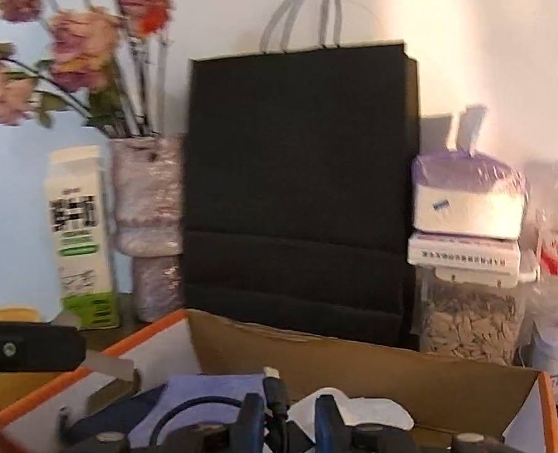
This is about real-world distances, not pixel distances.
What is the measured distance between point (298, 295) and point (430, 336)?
0.146 m

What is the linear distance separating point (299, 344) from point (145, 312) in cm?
28.2

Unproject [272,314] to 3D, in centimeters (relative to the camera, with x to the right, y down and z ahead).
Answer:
(-0.8, 9.7, 50.8)

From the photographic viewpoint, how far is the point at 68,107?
54.1 cm

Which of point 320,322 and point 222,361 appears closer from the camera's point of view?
point 222,361

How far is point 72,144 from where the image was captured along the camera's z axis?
741 mm

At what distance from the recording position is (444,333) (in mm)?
418

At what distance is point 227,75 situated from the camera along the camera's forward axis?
492mm

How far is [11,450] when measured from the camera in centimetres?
22.8

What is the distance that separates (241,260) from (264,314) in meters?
0.065

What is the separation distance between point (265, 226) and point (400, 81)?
20.7 cm

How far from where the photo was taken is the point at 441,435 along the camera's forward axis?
1.101ft

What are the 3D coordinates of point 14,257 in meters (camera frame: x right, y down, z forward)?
(-0.563, 0.047, 0.875)

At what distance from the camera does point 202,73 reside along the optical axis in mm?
503

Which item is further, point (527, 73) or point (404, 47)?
point (527, 73)

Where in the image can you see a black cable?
(275,392)

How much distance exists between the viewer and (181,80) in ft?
2.057

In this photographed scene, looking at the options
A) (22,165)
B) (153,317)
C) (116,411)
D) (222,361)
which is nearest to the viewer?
(116,411)
